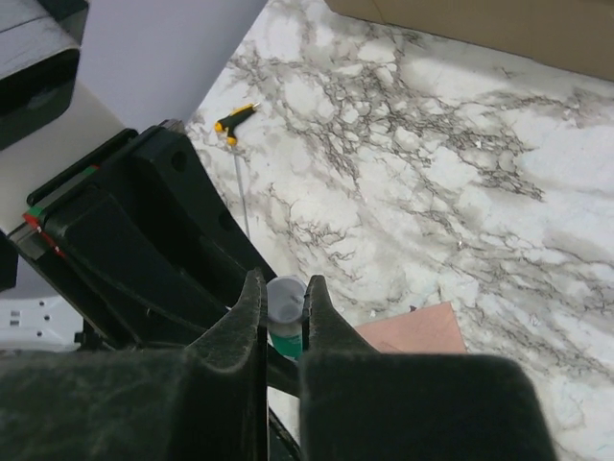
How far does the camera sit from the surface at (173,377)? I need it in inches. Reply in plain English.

Looks like 1.6 inches.

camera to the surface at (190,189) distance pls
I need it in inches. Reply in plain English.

Looks like 6.0 inches.

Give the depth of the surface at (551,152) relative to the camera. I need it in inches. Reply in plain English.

Close to 14.8 inches.

